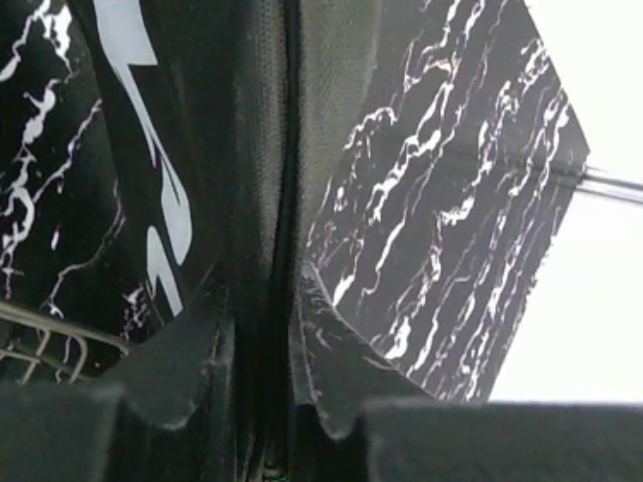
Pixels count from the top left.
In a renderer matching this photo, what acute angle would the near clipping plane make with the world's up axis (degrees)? 38
